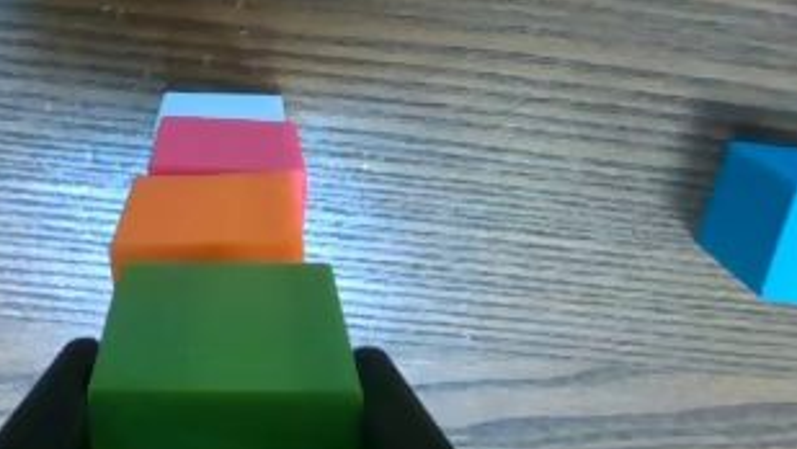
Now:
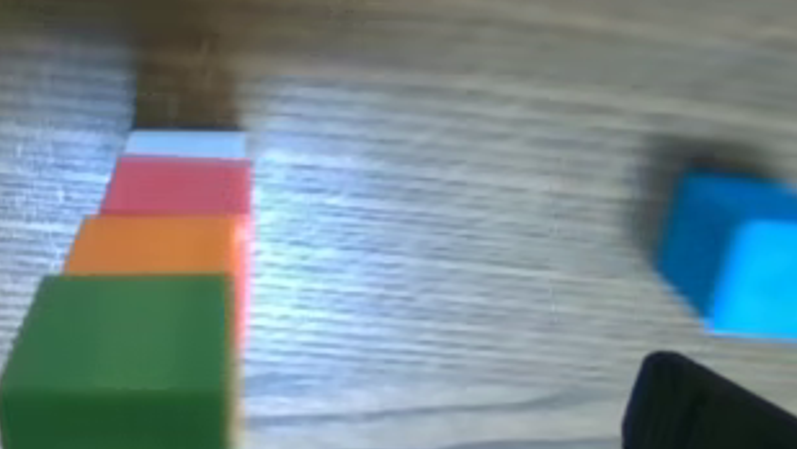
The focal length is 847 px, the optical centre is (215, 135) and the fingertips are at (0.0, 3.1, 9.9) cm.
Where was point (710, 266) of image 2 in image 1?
[762, 235]
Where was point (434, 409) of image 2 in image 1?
[468, 383]
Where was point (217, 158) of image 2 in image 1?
[260, 120]
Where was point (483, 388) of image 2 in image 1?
[518, 361]
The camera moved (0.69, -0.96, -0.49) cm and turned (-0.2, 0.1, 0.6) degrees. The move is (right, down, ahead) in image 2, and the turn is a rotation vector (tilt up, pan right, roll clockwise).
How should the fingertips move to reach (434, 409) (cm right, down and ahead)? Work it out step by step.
In image 1: (468, 383)
Lens distortion: small
Corrected for the turn = (468, 383) rotated by (0.2, -0.1, -0.6) degrees = (469, 377)
Parallax in x = 469 − 434 = 35 px
Pixels from centre = 469 − 215 = 254 px
Depth = (focal length × move right − pixels from centre × move ahead) / parallax = (847 × 0.69 − 254 × (-0.49)) / 35 = (584.43 − (-124.46)) / 35 = 708.89 / 35 = 20.3 cm
Right of the camera = (x − centre x) × depth / focal length = (434 − 215) × 20.3 / 847 = 5.2 cm
Down from the camera = (y − centre y) × depth / focal length = (409 − 135) × 20.3 / 847 = 6.6 cm
Offset = (right, down, depth) − fingertips = (5.2, 6.6, 20.3) − (0.0, 3.1, 9.9) = (5.2, 3.5, 10.4) cm
Would closing now pinch that exact spot? no
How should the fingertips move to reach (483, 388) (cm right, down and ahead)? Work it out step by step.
In image 1: (518, 361)
Lens distortion: small
Corrected for the turn = (518, 361) rotated by (0.2, -0.1, -0.6) degrees = (518, 355)
Parallax in x = 518 − 483 = 35 px
Pixels from centre = 518 − 215 = 303 px
Depth = (focal length × move right − pixels from centre × move ahead) / parallax = (847 × 0.69 − 303 × (-0.49)) / 35 = (584.43 − (-148.47)) / 35 = 732.9 / 35 = 20.9 cm
Right of the camera = (x − centre x) × depth / focal length = (483 − 215) × 20.9 / 847 = 6.6 cm
Down from the camera = (y − centre y) × depth / focal length = (388 − 135) × 20.9 / 847 = 6.2 cm
Offset = (right, down, depth) − fingertips = (6.6, 6.2, 20.9) − (0.0, 3.1, 9.9) = (6.6, 3.1, 11.0) cm
Would closing now pinch that exact spot? no
